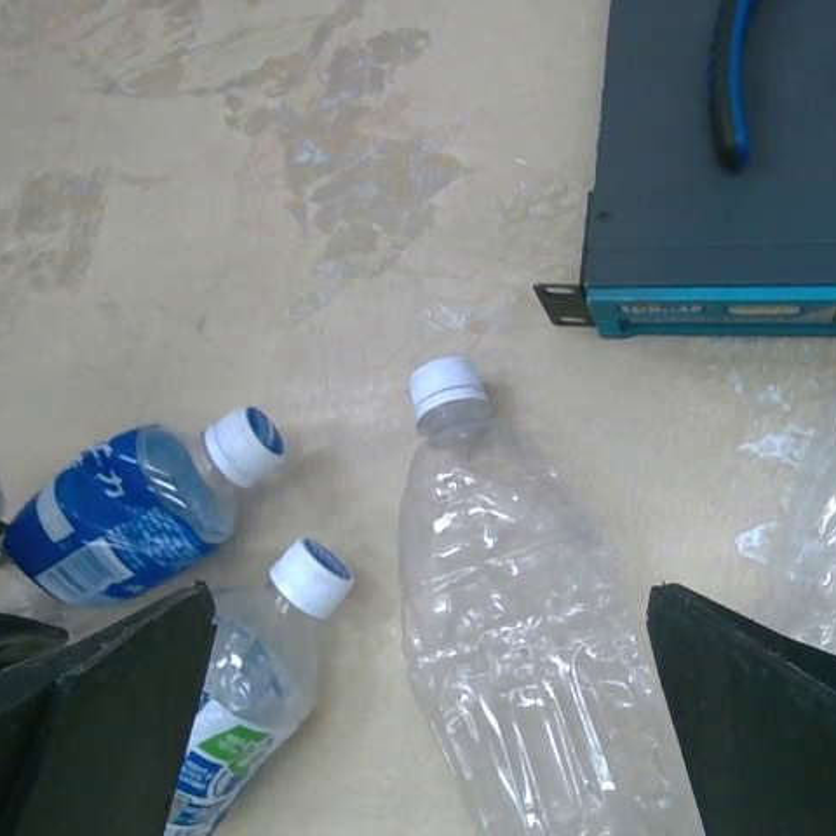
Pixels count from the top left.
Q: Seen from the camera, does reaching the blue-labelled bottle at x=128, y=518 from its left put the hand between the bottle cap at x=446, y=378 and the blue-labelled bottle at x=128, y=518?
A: No.
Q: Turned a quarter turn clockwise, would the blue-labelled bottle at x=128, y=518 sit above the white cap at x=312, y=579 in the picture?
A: Yes.
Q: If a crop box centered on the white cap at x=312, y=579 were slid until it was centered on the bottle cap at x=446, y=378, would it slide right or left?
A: Right.
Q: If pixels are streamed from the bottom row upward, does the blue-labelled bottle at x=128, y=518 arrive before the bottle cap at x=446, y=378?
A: Yes.
